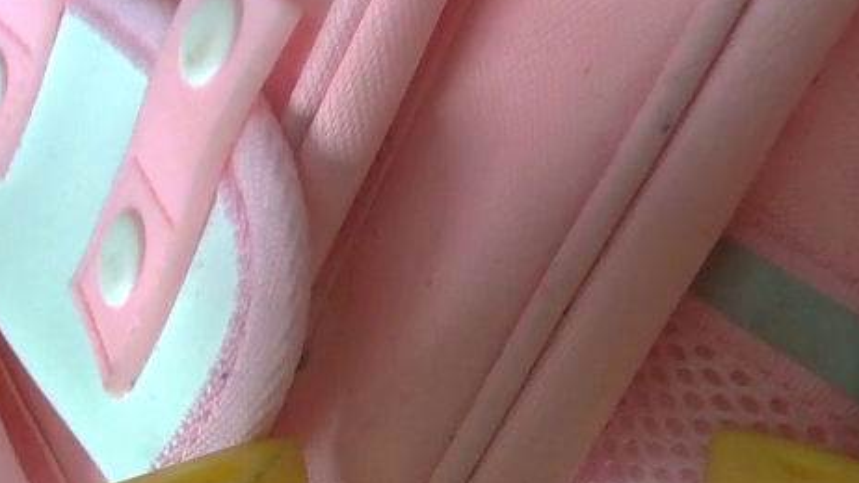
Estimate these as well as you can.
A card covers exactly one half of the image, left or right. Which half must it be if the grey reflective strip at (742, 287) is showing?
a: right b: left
b

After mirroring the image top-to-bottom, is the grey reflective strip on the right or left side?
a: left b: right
b

